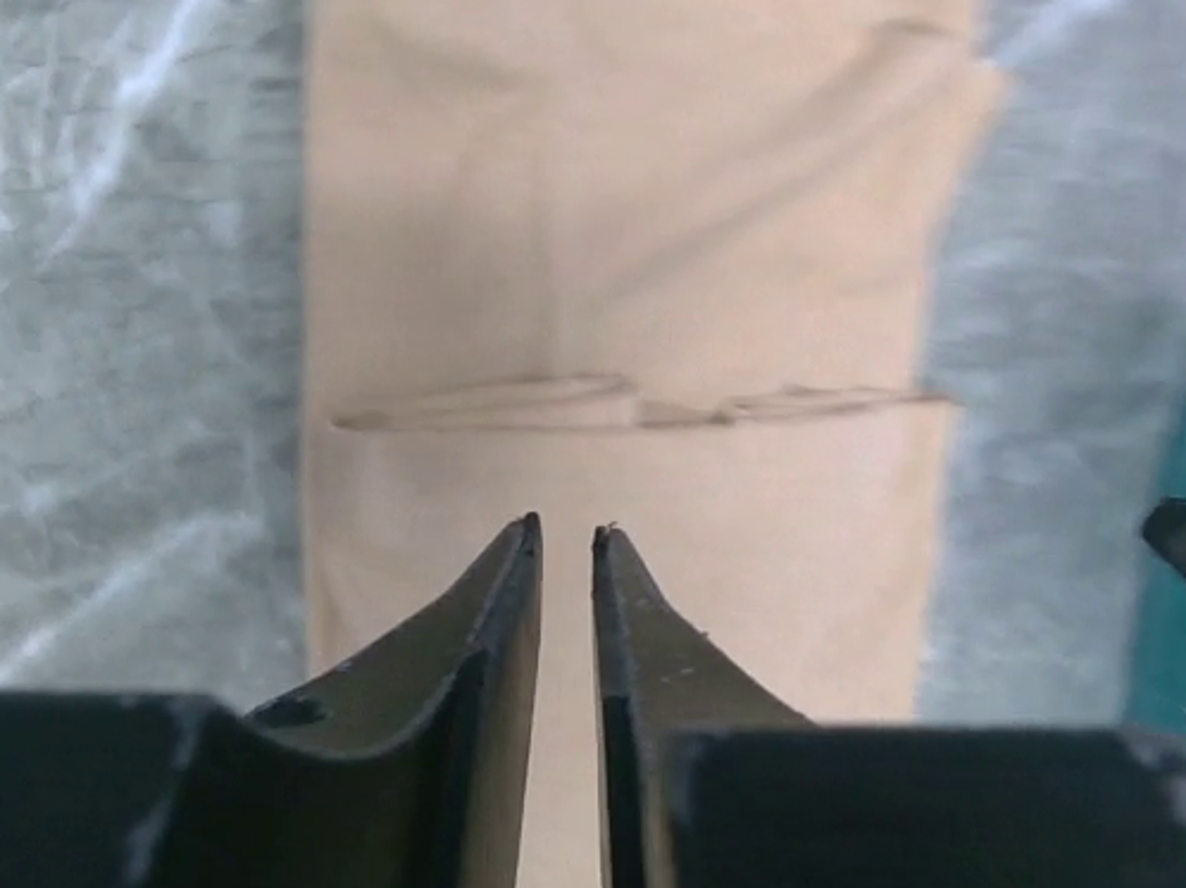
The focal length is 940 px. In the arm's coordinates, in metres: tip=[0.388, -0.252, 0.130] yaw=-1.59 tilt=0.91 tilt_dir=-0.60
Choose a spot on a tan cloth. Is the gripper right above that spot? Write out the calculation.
Tan cloth: at (646, 117)
Going straight down, the gripper lands at: (332, 443)
Error right in the image ~ 0.094 m
Error up in the image ~ 0.090 m
Image right, in the arm's axes = (cos(yaw), sin(yaw)) = (cos(-1.59), sin(-1.59)) = (-0.019, -1.000)
Image up, in the arm's axes = (-sin(yaw), cos(yaw)) = (1.000, -0.019)
Move = error right * image right + error up * image up = 0.094 * (-0.019, -1.000) + 0.090 * (1.000, -0.019) = (0.088, -0.096) m
Target = tip + move = (0.388, -0.252) + (0.088, -0.096) = (0.476, -0.348) m
Distance to move = sqrt(0.088**2 + (-0.096)**2) = 0.130 m
Lined up (within 0.02 m)? 0.130 >= 0.02, so no
